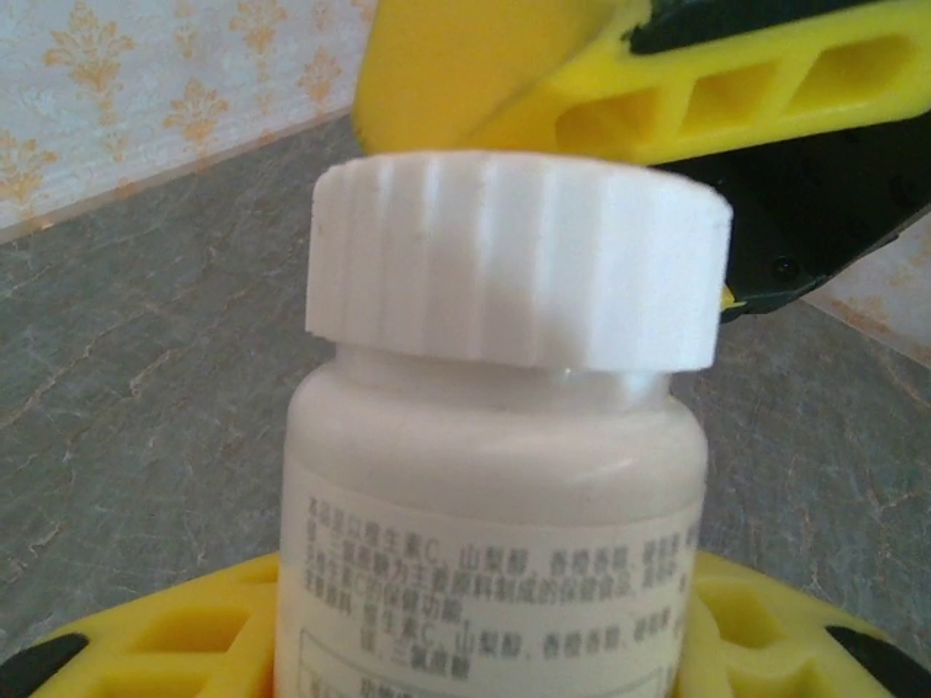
The estimated depth of the white bottle from the camera is 4.8 cm.
The ribbed white cap appears at a camera distance of 4.7 cm.
The object referred to as the ribbed white cap is roughly 4.2 cm long.
The ribbed white cap measures 1.7 cm across.
